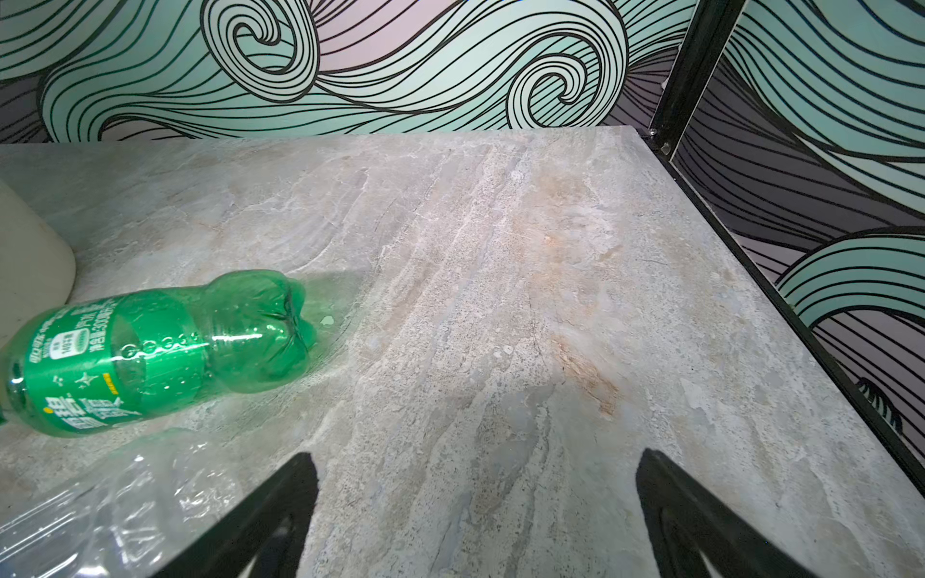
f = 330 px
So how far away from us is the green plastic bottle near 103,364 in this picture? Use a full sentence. The distance between the lens and the green plastic bottle near 103,364 is 0.14 m.
